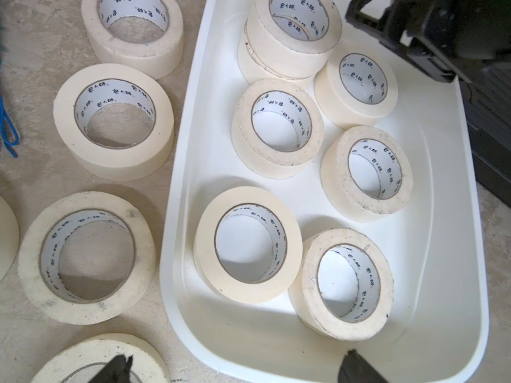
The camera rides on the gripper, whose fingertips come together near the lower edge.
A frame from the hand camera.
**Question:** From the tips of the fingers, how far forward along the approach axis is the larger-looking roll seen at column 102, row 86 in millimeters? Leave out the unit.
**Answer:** 255

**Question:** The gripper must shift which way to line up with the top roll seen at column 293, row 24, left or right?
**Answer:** right

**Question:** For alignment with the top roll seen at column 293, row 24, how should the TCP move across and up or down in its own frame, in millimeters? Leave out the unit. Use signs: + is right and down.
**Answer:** (75, -155)

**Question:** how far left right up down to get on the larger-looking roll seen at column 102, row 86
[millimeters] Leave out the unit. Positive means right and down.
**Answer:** (-150, -85)

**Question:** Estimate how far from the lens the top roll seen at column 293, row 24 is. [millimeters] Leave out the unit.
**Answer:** 366

